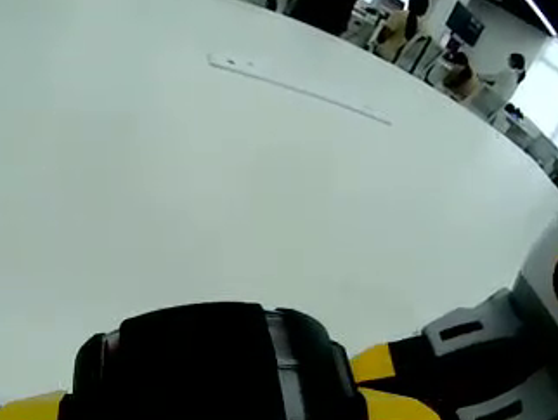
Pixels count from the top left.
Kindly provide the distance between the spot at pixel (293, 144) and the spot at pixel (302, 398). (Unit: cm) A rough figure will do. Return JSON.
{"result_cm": 28}
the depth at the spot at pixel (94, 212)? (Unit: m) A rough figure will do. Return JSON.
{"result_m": 0.19}
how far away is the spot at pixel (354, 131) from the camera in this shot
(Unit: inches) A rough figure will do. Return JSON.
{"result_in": 17}
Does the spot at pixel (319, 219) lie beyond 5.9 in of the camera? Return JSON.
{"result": true}
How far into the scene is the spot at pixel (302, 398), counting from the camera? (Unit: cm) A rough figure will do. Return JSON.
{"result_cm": 7}
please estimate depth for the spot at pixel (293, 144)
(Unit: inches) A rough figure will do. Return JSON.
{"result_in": 13}
